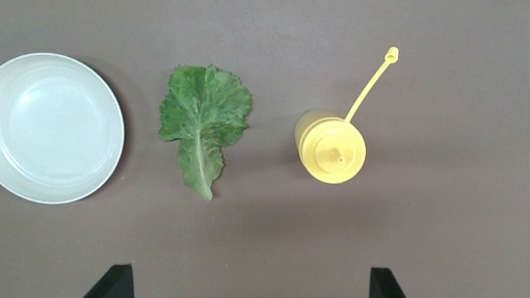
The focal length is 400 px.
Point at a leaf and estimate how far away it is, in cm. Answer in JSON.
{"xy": [204, 109], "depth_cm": 52.8}
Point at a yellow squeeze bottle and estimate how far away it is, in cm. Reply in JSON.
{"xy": [328, 142], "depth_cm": 37.7}
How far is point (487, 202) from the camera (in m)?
0.559
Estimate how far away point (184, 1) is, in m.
0.526
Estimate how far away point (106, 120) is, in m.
0.534
